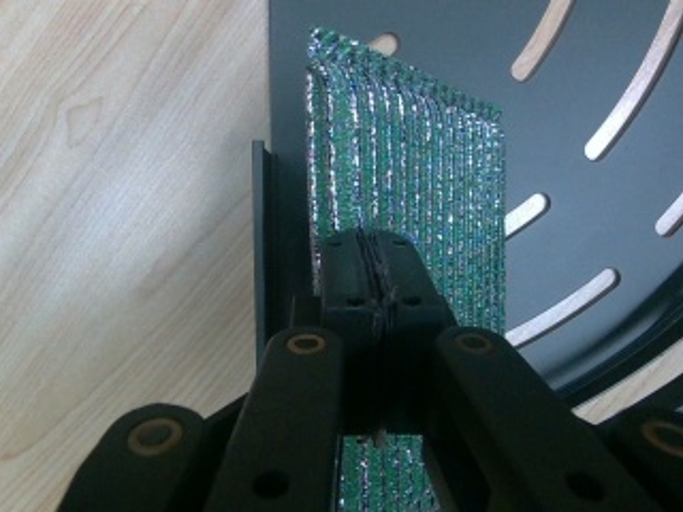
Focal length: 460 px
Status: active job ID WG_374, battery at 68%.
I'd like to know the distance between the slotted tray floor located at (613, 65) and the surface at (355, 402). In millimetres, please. 161
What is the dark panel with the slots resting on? A pale wood-grain surface.
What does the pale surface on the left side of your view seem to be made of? It seems to be made of light-coloured wood or a wood-look laminate.
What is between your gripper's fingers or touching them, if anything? Seemingly a sparkly green ribbed item.
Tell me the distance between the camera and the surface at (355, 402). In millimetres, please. 85
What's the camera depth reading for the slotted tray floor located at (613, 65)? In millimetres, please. 172
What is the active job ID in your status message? WG_374
